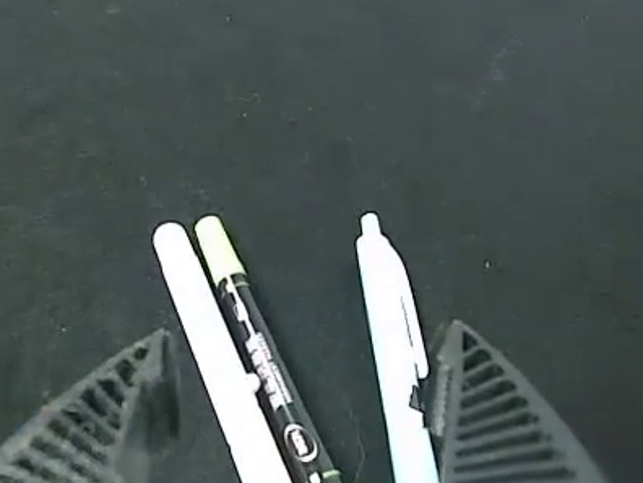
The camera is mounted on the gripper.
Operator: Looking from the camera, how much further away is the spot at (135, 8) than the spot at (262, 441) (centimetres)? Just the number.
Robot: 11.0
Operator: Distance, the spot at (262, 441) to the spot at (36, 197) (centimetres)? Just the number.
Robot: 12.4
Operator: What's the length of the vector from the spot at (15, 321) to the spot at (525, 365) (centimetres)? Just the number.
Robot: 15.9
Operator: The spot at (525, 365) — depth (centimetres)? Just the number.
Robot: 22.9
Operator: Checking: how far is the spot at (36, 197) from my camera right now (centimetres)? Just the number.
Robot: 25.6
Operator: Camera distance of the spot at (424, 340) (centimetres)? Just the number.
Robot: 23.1
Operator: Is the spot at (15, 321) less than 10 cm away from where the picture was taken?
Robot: no
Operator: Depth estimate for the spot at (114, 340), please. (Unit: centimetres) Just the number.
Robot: 22.6
